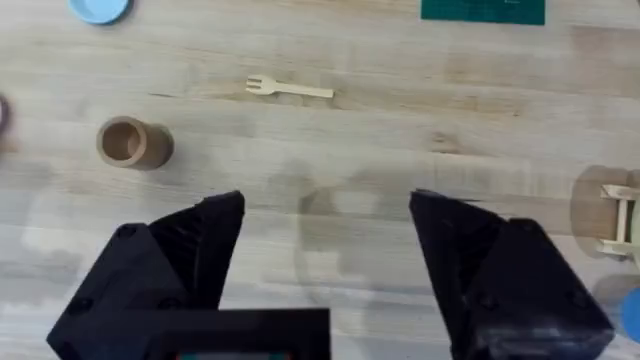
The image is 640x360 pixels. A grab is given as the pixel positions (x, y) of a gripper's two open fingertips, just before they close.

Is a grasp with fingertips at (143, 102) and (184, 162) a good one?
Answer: No

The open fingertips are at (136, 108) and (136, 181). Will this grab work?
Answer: Yes

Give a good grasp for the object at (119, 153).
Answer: [[126, 177], [145, 114]]

